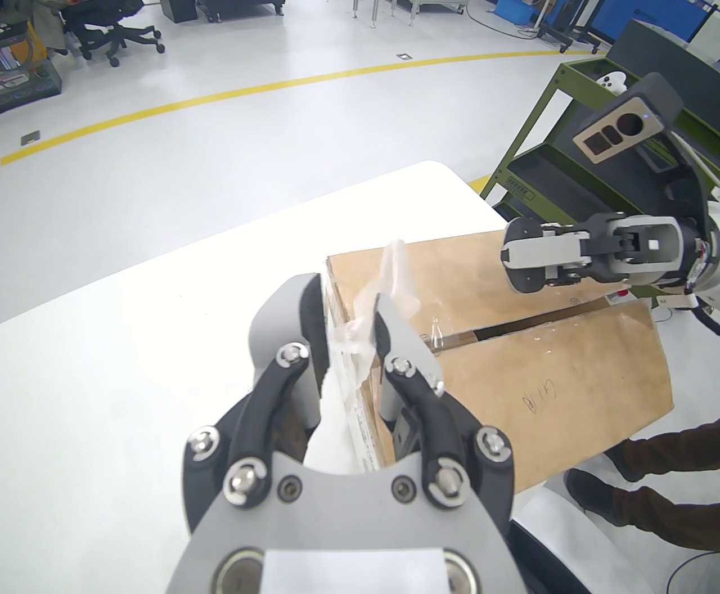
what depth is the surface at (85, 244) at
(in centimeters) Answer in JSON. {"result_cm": 111.9}
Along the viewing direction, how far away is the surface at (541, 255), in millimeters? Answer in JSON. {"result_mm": 185}
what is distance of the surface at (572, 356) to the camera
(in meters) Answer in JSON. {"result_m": 0.241}
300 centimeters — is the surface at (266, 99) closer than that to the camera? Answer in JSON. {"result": true}
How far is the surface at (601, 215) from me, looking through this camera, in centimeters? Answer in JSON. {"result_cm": 17.8}
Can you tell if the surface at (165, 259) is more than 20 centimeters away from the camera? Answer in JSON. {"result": true}
